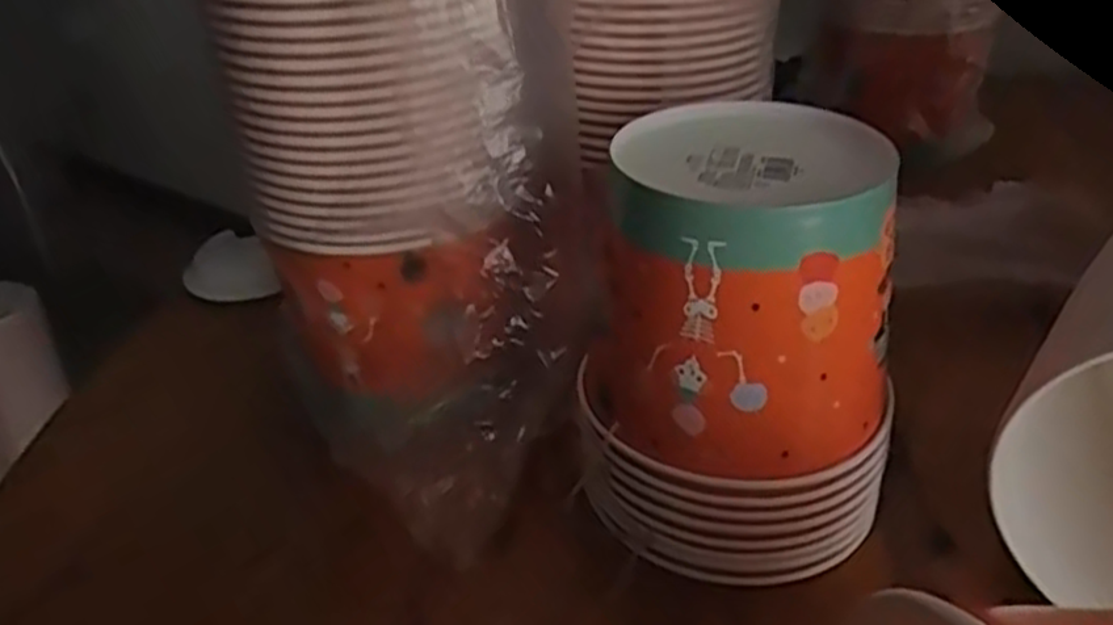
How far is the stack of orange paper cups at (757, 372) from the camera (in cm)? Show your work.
Opposite edges: (739, 101), (733, 585)
Real span ≈ 24.4 cm
Span in the image = √((739 − 733)² + (585 − 101)²) = 484 px
Focal length ≈ 920 px
Depth = focal length × real span ÷ span in the image = 920 × 24.4 ÷ 484 = 46.4 cm
